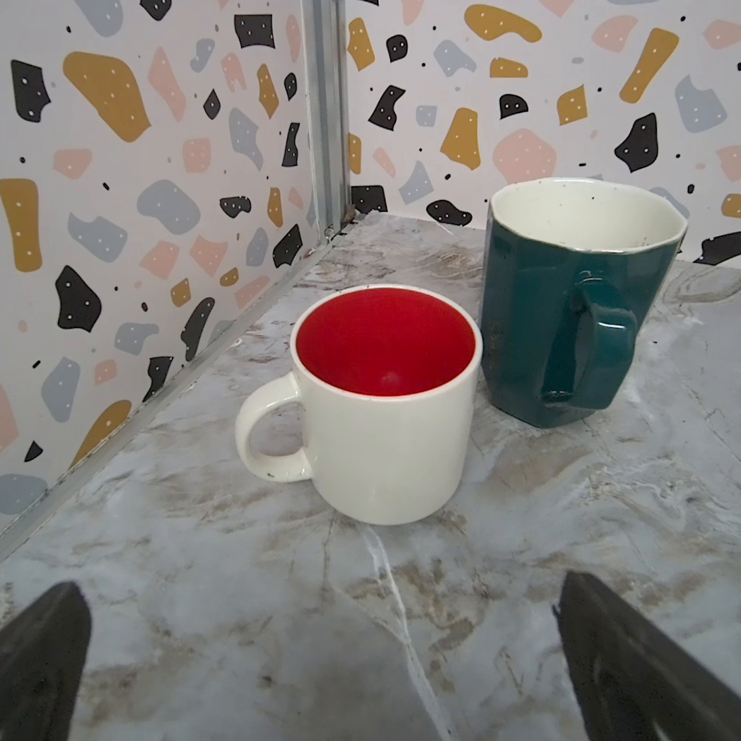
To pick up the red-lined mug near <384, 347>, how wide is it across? 3.2 inches
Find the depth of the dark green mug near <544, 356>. 9.1 inches
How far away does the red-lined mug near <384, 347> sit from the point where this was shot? 10.0 inches
